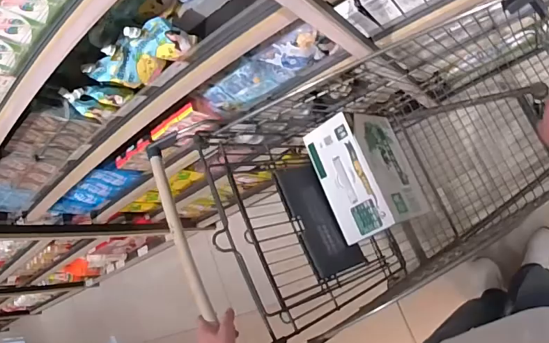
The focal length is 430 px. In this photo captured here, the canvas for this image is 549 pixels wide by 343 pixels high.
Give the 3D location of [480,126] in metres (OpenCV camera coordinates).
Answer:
(0.493, -0.105, 0.948)

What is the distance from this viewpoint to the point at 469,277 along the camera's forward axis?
1231 millimetres

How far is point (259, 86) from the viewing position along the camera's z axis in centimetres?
99.2

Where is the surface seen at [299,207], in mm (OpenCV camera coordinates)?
(54, 76, 933)

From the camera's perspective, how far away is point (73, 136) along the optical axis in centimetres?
90.8

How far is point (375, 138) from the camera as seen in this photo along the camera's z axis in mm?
989

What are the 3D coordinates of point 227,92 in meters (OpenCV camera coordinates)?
(-0.116, -0.181, 1.005)

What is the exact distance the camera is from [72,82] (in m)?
0.837

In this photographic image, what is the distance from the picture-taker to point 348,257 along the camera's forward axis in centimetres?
94.2

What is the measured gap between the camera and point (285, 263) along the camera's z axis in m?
0.851

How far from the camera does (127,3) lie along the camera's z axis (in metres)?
0.708

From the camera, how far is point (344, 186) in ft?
3.113
